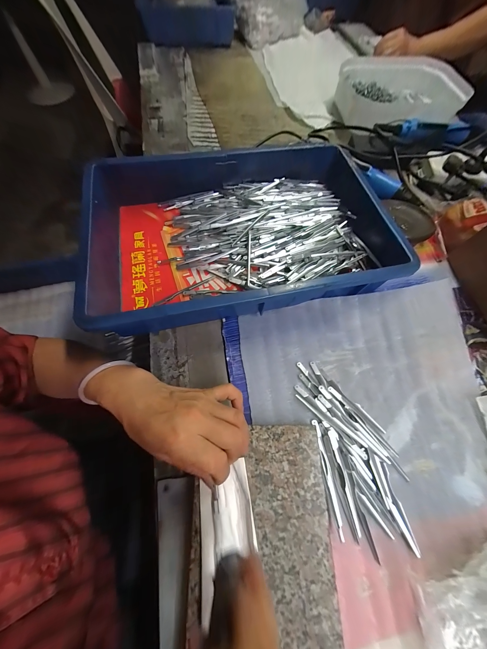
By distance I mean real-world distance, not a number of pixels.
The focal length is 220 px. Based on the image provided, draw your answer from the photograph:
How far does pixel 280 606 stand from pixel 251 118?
85.1cm

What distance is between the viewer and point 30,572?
0.196 meters

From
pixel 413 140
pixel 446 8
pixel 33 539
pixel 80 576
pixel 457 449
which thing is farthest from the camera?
pixel 446 8

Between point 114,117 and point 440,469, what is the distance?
1600 mm

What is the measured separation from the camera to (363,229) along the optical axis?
0.362 meters

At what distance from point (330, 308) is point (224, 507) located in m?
0.277

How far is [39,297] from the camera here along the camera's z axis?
51.7 cm

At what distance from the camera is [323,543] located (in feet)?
0.686

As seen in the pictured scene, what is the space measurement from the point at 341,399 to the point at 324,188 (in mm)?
388

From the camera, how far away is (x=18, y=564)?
192mm

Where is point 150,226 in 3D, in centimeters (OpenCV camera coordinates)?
(-16.3, -17.4, 38.6)

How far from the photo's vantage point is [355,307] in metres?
0.325

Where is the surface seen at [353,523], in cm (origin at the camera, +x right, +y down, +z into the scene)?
(12.0, 21.6, 23.7)

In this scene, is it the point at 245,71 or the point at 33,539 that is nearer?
the point at 33,539

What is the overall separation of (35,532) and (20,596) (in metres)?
0.041

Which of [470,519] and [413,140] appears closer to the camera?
[470,519]

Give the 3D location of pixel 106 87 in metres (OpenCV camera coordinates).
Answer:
(-0.575, -0.995, 0.917)

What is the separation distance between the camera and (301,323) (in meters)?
0.326

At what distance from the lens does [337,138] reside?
20.78 inches

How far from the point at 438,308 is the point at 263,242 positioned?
0.881ft

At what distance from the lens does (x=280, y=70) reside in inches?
28.67

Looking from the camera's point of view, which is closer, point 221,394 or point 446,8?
point 221,394

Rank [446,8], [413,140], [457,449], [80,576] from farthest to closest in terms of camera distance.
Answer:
[446,8], [413,140], [457,449], [80,576]
